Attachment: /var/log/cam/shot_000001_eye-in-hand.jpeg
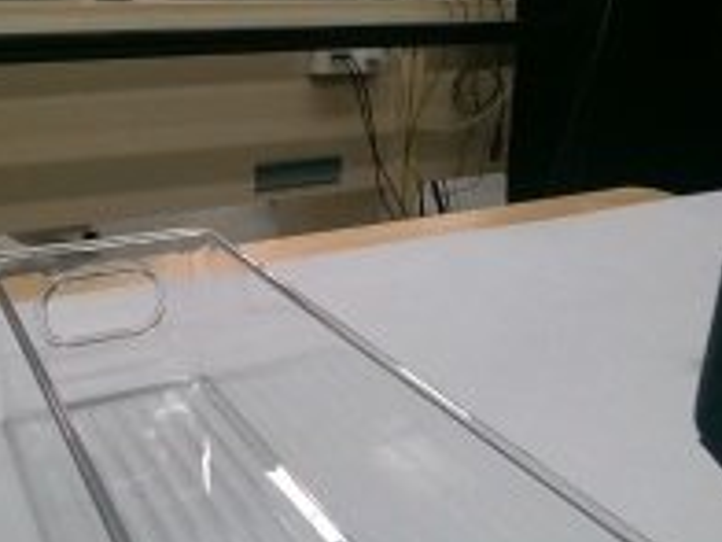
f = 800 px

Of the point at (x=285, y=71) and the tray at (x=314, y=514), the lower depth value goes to the tray at (x=314, y=514).
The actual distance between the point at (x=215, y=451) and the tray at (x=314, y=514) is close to 2.0in.
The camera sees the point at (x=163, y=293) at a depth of 13.6in.
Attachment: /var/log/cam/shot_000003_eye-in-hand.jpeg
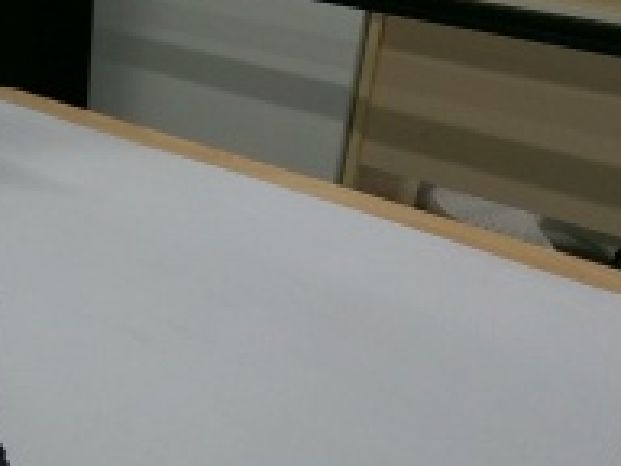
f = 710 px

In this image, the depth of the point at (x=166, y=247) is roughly 15.2in.
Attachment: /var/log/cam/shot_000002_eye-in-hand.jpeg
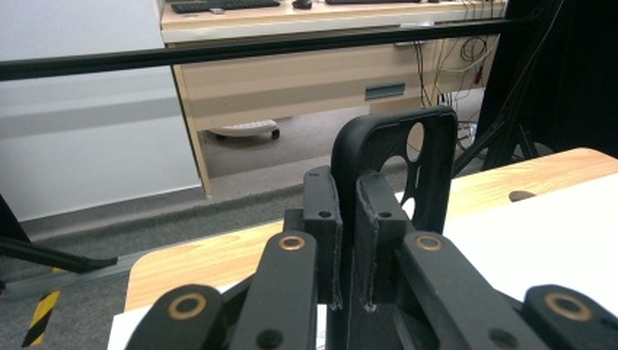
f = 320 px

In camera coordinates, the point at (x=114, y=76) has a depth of 42.5in.
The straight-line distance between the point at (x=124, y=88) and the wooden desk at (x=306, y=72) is 27.3in.
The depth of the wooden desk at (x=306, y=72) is 52.6in.
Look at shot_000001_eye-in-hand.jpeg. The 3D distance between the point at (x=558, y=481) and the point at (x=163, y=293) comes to 8.1in.
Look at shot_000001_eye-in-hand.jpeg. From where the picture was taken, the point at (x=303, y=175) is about 68.9in away.
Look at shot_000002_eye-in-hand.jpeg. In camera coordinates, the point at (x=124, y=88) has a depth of 43.7in.
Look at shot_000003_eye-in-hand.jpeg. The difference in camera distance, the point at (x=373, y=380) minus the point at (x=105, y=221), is -4.2in.
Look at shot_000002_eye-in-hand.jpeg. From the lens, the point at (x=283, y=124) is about 81.5in away.
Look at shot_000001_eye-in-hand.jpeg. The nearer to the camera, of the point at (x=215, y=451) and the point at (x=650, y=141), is the point at (x=215, y=451).
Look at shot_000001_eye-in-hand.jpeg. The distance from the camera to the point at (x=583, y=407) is 15.0in.
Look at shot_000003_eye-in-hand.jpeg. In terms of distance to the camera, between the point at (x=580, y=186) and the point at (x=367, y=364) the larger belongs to the point at (x=580, y=186).
